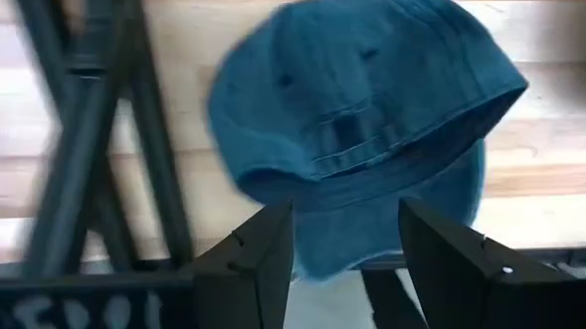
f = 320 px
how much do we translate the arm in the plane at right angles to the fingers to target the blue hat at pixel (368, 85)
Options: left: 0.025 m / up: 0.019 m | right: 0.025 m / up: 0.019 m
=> right: 0.025 m / up: 0.019 m
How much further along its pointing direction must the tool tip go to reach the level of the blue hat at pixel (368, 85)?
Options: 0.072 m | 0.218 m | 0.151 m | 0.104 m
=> 0.151 m
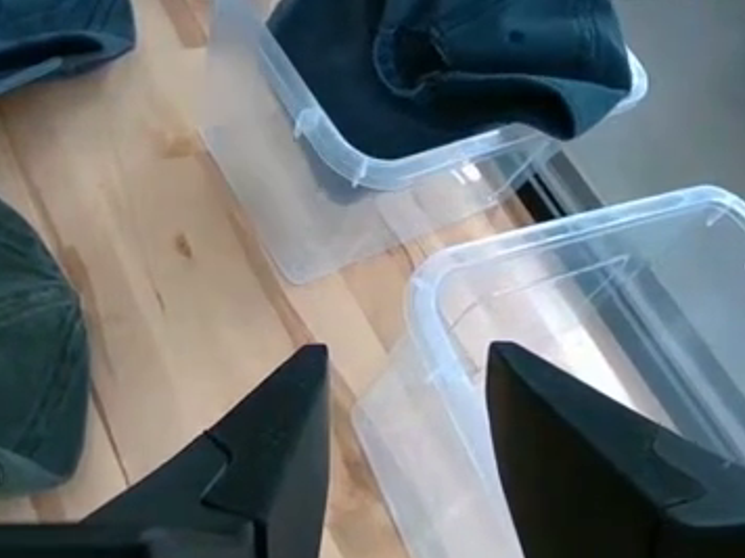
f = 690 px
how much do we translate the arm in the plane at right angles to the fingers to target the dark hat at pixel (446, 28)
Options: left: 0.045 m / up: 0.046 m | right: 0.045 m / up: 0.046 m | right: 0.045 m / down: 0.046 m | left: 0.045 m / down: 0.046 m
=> right: 0.045 m / up: 0.046 m
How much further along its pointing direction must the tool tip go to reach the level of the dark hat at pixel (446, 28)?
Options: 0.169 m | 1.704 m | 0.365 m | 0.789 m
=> 0.365 m
